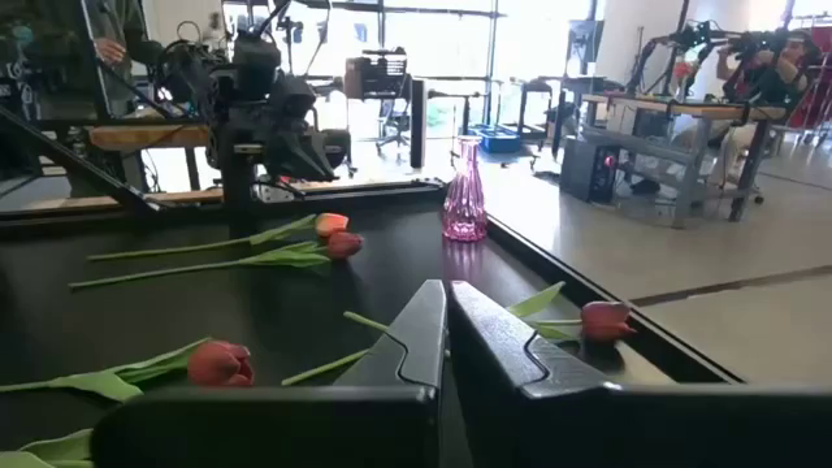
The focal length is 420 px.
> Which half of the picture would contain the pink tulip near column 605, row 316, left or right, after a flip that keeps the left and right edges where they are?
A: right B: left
A
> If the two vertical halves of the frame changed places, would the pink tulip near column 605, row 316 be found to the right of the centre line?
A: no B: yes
A
